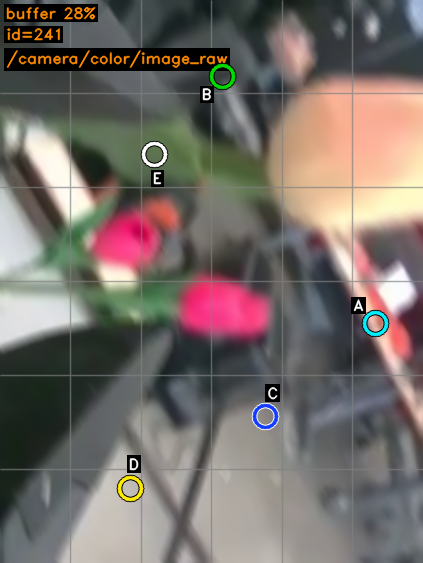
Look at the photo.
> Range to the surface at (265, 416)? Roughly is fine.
about 3.5 m
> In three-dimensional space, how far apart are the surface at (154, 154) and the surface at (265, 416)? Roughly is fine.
about 3.4 m
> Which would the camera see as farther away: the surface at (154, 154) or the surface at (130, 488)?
the surface at (130, 488)
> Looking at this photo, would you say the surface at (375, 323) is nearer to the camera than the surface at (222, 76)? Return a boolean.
false
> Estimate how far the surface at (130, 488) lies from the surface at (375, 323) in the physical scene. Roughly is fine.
about 1.7 m
